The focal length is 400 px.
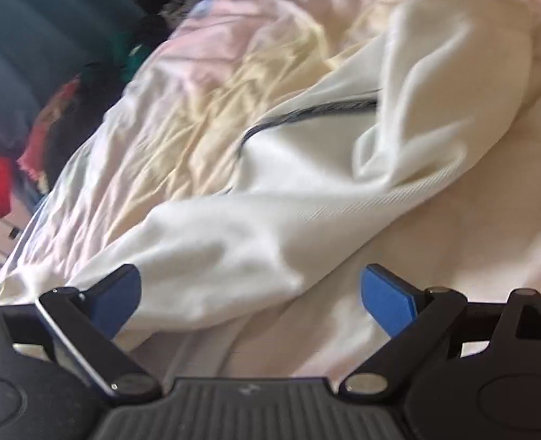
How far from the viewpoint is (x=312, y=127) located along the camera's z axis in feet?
0.977

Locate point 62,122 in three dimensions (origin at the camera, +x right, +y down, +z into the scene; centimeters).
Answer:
(-63.3, -28.6, 107.1)

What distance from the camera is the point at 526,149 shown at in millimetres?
200

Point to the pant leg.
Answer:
[324,186]

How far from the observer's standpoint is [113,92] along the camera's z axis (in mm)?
1136

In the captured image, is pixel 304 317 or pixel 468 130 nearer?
pixel 468 130

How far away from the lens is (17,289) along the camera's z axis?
39.3 centimetres

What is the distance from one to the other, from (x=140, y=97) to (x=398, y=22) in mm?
518

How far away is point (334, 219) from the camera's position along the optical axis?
21.1cm

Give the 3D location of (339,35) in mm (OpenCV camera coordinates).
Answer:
(78, -202, 403)

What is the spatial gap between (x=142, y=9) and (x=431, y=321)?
5.837 ft

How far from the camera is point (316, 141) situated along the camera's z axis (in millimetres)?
279

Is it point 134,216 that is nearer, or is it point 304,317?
point 304,317

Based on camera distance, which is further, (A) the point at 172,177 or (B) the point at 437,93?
(A) the point at 172,177

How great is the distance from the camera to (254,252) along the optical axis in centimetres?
24.2

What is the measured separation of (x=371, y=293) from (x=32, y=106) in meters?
1.675

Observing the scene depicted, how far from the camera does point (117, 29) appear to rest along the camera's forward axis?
1.490 meters

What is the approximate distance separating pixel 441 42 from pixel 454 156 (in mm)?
65
